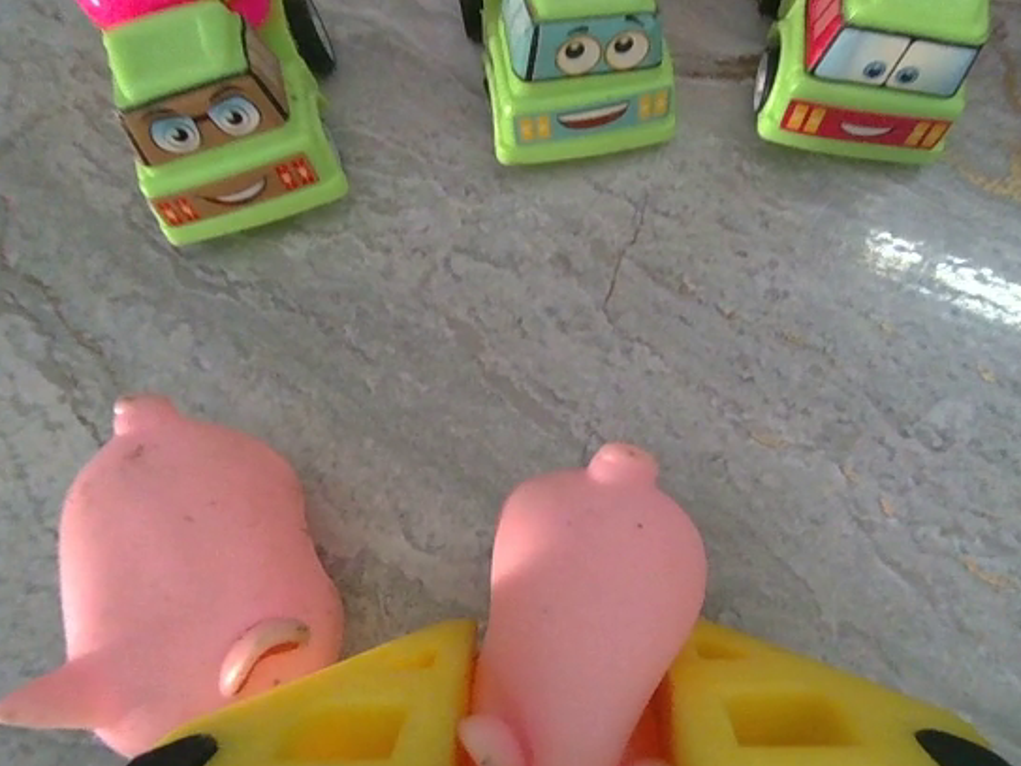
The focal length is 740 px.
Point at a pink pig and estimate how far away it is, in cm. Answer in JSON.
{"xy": [598, 559], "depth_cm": 7.9}
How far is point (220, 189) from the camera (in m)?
0.110
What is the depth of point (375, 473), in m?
0.112
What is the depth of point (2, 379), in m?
0.119
